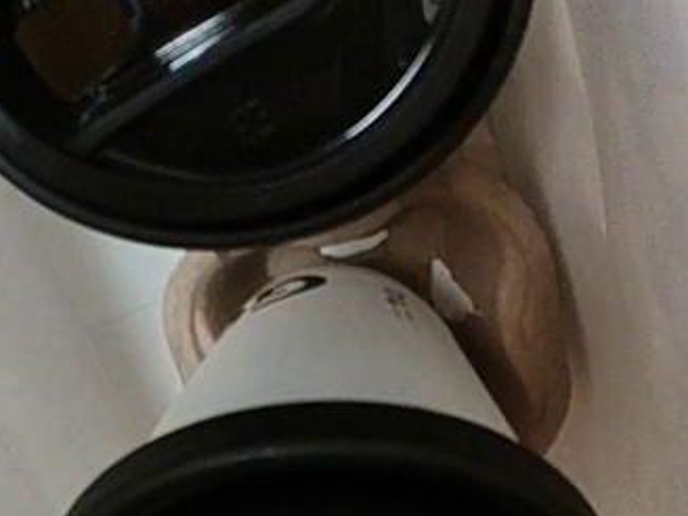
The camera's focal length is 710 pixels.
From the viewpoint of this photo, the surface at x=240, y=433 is seven centimetres away.
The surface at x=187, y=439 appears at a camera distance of eight centimetres.
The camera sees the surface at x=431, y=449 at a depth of seven centimetres.
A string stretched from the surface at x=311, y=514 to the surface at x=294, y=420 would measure one centimetre.
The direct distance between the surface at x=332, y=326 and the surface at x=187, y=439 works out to five centimetres.
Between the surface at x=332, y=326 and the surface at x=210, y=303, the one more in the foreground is the surface at x=332, y=326.
